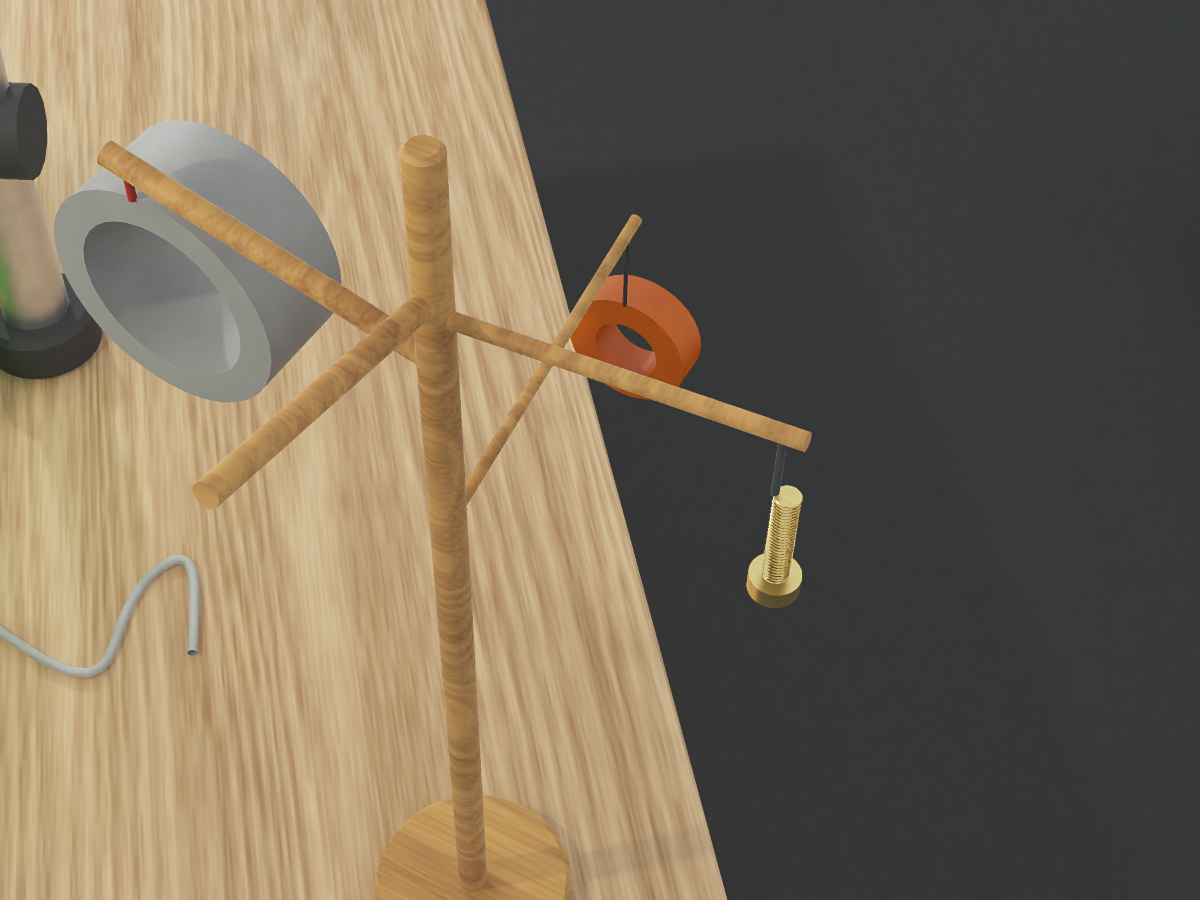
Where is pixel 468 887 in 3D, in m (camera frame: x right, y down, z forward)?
(-0.069, 0.231, 0.922)

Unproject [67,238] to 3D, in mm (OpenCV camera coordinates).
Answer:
(-211, -84, 694)

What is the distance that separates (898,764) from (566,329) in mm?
1250

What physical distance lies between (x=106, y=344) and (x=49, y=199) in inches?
6.42

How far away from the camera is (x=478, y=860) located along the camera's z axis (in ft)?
2.956

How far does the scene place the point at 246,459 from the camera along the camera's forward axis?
521 mm

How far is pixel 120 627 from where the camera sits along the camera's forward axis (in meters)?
1.040

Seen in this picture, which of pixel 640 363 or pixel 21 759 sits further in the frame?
pixel 21 759

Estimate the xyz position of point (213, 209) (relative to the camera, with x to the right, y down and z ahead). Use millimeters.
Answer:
(-140, -87, 632)

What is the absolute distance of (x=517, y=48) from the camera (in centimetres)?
267.7

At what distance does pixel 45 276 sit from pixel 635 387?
26.58 inches

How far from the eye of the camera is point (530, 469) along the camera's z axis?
44.66 inches

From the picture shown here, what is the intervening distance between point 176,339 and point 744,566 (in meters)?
1.371

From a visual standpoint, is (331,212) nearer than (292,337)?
No

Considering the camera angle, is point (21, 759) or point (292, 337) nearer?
point (292, 337)

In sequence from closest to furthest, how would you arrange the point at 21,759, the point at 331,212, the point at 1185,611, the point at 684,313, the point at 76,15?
the point at 684,313 → the point at 21,759 → the point at 331,212 → the point at 76,15 → the point at 1185,611

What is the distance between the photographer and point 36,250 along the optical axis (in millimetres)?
1115

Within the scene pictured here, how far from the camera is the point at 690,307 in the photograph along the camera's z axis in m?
2.319

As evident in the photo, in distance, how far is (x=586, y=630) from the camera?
105.3 cm

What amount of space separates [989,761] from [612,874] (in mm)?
1022

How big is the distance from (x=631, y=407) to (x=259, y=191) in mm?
1542

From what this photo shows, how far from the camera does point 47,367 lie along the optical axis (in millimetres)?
1164

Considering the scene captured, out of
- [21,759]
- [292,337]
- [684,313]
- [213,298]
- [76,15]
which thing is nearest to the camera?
[292,337]
